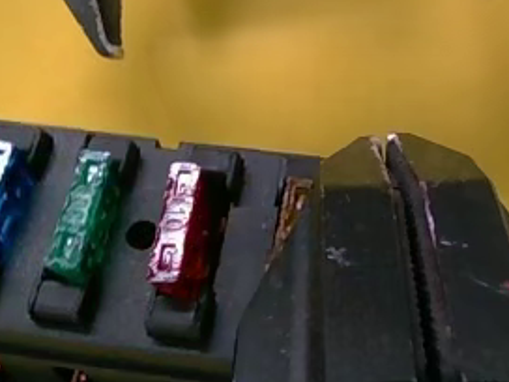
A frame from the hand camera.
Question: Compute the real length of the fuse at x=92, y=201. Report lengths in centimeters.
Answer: 2.1

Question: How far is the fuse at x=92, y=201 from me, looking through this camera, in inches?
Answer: 4.6

